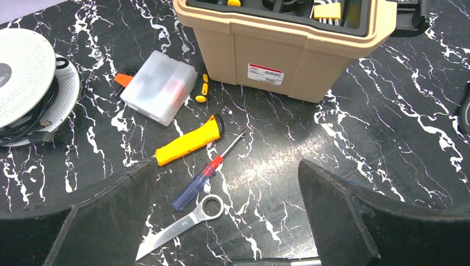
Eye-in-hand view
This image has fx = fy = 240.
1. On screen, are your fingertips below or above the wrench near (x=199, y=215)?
Above
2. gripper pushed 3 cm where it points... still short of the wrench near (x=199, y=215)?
Yep
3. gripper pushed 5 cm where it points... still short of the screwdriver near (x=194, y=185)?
Yep
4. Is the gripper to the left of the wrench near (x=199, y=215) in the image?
Nope
